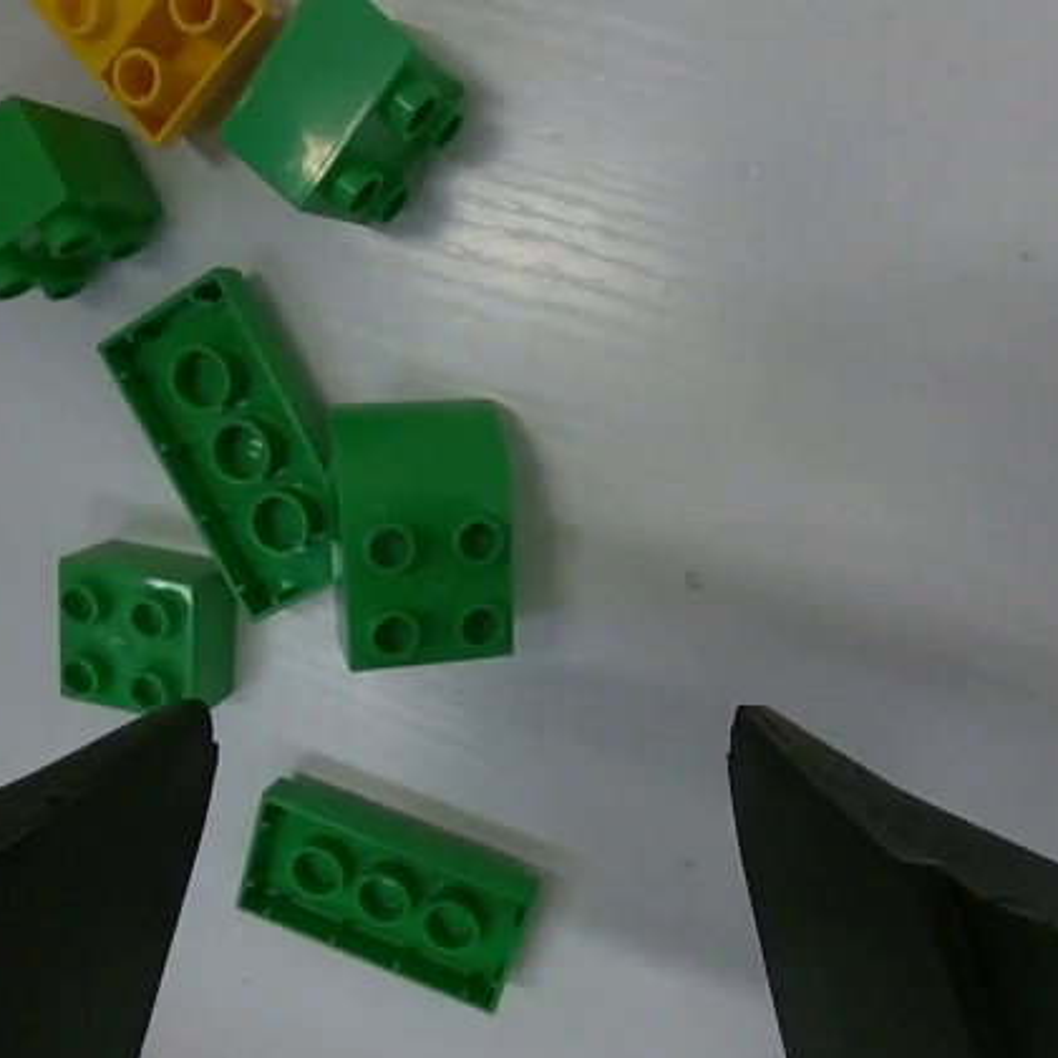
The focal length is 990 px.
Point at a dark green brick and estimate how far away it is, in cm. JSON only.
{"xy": [346, 112], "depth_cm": 15.5}
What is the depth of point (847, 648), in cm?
19.0
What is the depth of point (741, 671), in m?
0.196
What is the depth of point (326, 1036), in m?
0.244
